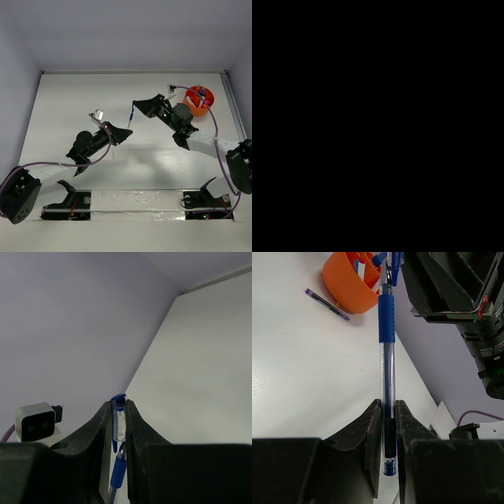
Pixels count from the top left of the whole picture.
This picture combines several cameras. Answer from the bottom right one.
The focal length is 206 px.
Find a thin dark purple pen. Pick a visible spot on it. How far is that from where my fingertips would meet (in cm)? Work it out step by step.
Where the fingertips would meet: pixel (389, 403), depth ≈ 14.9 cm
Thin dark purple pen: pixel (326, 303), depth ≈ 44.7 cm
Ahead = object depth - fingertip depth = 44.7 - 14.9 = 29.8 cm
Right of the fingertips ≈ -14.8 cm
Down from the fingertips ≈ -18.5 cm
Distance = sqrt(ahead^2 + right^2 + down^2) = sqrt(29.8^2 + (-14.8)^2 + (-18.5)^2) = 38.1 cm
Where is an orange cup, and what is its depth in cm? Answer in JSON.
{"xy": [346, 291], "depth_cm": 45.0}
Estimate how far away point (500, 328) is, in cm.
22.2
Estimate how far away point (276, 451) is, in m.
0.033
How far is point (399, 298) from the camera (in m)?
0.738
